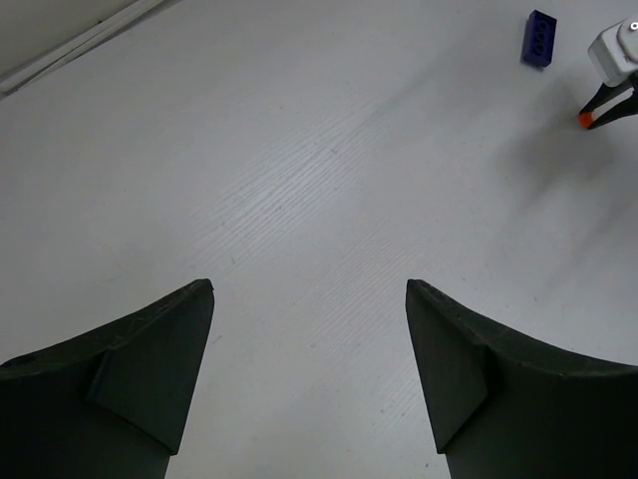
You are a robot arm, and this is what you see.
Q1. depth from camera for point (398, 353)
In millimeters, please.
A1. About 356 millimeters

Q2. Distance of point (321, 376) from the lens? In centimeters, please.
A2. About 33.8 centimeters

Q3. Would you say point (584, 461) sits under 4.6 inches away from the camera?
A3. Yes

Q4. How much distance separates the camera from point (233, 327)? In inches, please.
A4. About 13.0 inches

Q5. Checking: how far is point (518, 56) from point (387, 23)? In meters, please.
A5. About 0.164 meters

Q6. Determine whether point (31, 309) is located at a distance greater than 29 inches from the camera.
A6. No

